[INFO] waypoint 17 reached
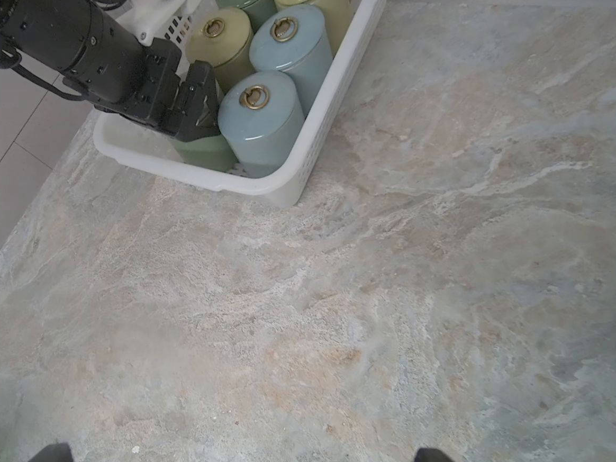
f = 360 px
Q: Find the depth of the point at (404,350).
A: It's about 32.3 cm away.
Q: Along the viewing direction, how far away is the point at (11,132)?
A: About 54.3 cm.
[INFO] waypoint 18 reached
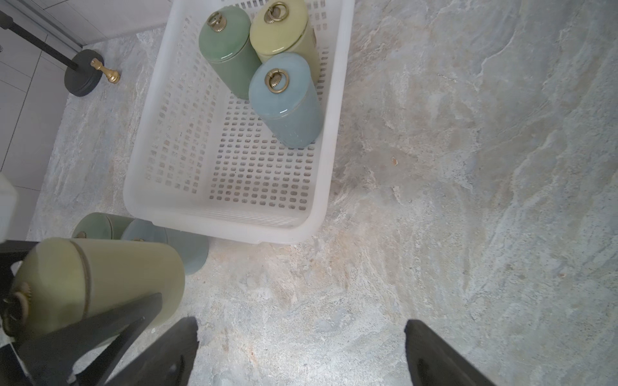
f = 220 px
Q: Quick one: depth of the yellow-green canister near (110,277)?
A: Its depth is about 14.6 cm.
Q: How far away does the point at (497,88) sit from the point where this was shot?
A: Close to 27.4 cm.
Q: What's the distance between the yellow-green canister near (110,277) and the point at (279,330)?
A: approx 21.5 cm
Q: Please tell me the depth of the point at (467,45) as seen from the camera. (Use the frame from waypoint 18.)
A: Close to 29.5 cm.
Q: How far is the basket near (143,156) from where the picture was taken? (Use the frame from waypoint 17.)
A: I'd estimate 35.3 cm.
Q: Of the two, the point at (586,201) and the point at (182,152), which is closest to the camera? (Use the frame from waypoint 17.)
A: It looks like the point at (586,201) is nearer.
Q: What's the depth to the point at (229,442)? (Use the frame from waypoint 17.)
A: Approximately 32.2 cm.
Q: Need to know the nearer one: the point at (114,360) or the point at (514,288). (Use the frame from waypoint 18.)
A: The point at (114,360), by the look of it.
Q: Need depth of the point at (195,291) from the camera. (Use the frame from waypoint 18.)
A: I'd say 34.5 cm.
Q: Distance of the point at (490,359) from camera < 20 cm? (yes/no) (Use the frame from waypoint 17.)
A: no
